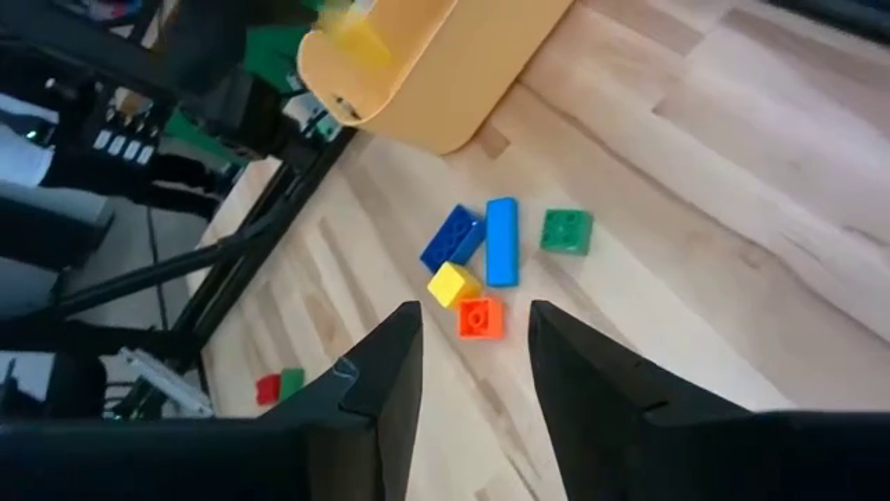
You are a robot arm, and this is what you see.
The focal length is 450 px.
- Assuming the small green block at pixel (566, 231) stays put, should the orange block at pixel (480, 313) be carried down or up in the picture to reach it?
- up
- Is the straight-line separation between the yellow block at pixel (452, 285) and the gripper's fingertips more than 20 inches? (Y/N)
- N
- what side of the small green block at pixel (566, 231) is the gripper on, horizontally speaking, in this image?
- left
